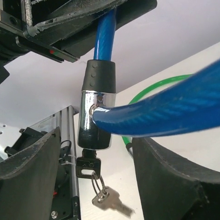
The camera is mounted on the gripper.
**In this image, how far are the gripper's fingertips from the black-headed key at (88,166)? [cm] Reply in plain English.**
Straight-line range from the fingertips to the black-headed key at (88,166): 3.1 cm.

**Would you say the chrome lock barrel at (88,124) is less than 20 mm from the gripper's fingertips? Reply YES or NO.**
NO

